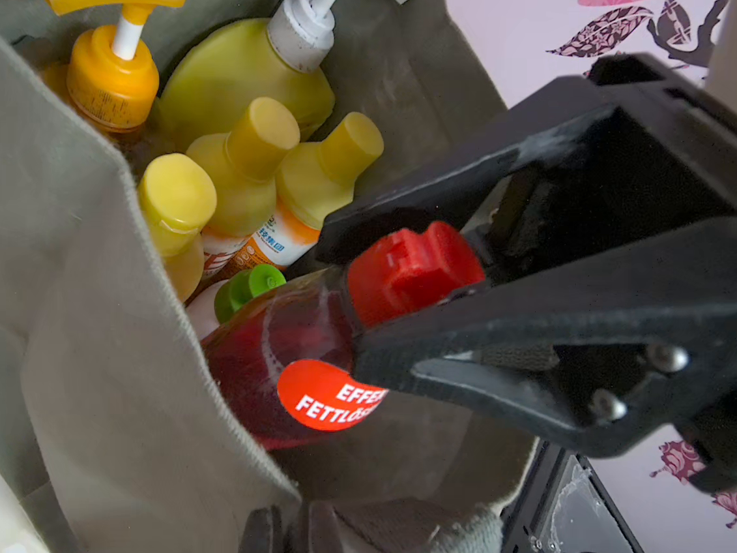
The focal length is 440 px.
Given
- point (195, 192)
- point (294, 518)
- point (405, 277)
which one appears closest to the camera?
point (294, 518)

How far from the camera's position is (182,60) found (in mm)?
247

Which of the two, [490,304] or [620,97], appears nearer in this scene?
[490,304]

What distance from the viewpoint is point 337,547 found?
7.8 cm

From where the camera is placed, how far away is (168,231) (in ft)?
0.49

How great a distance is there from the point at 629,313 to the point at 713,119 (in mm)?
66

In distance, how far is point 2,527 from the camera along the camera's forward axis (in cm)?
23.3

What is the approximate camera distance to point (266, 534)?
0.08m

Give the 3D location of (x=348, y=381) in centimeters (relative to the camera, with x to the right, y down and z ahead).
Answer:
(-0.6, 2.7, 12.1)

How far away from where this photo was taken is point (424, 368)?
0.11 metres

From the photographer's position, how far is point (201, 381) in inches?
3.67

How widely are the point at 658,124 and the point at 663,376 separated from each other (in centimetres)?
5.8

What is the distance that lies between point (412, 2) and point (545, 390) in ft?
0.68

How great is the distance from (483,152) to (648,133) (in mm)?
37

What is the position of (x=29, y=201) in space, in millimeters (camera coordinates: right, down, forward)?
(-84, -18, 95)

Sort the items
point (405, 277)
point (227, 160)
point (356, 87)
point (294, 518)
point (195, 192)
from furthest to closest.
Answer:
point (356, 87), point (227, 160), point (195, 192), point (405, 277), point (294, 518)

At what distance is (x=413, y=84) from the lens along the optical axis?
261 mm

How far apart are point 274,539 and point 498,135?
109mm

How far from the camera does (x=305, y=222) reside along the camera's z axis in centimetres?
26.0

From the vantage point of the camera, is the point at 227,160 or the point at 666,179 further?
the point at 227,160

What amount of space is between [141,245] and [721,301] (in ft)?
0.37

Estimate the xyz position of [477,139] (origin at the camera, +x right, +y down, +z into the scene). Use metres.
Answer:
(0.029, -0.035, 0.130)

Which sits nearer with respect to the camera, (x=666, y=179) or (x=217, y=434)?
(x=217, y=434)
